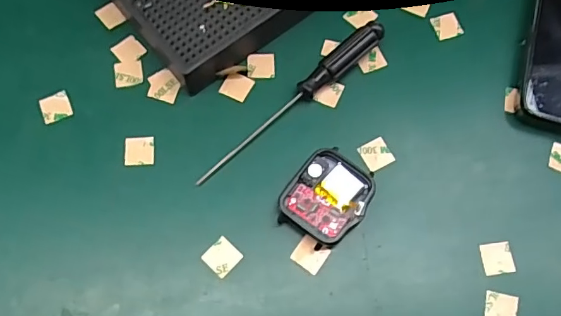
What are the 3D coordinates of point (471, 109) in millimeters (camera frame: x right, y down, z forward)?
(106, -27, 277)

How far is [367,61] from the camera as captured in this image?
28.5 cm

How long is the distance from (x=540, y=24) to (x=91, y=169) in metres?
0.260

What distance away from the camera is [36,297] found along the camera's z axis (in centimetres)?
24.2

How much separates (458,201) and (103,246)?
0.184 m

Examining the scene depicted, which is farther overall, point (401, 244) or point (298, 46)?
point (298, 46)

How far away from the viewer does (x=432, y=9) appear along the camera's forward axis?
11.71 inches

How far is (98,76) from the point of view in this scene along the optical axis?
11.09 inches

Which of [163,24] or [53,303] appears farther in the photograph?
[163,24]

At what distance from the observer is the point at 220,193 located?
0.851 ft

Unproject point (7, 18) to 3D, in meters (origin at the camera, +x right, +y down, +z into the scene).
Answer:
(-0.160, -0.082, 0.293)

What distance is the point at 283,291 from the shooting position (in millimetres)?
243

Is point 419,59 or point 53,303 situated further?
point 419,59

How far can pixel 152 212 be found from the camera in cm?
25.6

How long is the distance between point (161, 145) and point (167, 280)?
72 millimetres

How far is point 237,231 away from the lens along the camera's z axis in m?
0.252

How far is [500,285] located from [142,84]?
0.217m

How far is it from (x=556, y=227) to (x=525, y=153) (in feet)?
0.136

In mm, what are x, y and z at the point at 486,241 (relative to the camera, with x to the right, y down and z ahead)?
(105, 43, 253)

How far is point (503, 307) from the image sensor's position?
9.52 inches

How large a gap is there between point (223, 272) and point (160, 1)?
0.509 ft
